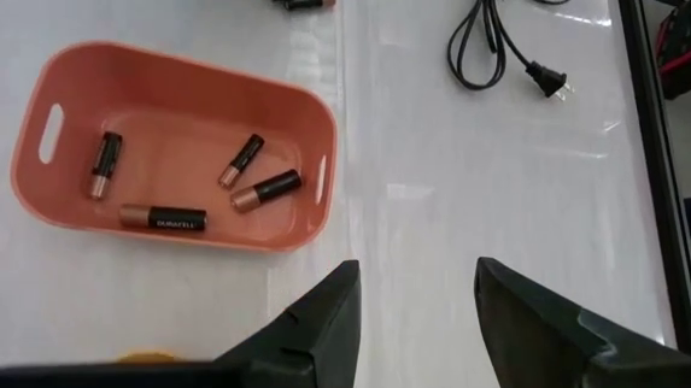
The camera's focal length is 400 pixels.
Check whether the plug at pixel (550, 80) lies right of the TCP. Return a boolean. True
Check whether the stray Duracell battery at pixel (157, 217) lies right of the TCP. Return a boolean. False
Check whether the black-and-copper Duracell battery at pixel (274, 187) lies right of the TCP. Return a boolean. False
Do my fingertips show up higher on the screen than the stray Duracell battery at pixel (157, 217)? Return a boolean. False.
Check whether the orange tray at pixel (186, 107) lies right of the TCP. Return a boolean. False
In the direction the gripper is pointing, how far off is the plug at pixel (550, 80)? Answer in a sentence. The plug at pixel (550, 80) lies ahead of the gripper tips, along the gripper axis, by 30.4 centimeters.
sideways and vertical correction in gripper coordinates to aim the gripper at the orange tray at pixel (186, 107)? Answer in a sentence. To center the orange tray at pixel (186, 107) on the tool axis, the gripper moves 14.1 centimeters to the left and 3.2 centimeters up.
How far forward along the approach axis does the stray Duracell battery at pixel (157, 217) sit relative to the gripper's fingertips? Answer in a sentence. The axial distance from the jaws to the stray Duracell battery at pixel (157, 217) is 12.8 centimeters.
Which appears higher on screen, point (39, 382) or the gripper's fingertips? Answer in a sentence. In the photo, the gripper's fingertips appear higher than point (39, 382).
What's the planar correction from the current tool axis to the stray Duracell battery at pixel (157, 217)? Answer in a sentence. To center the stray Duracell battery at pixel (157, 217) on the tool axis, the gripper moves 14.9 centimeters to the left and 2.9 centimeters down.
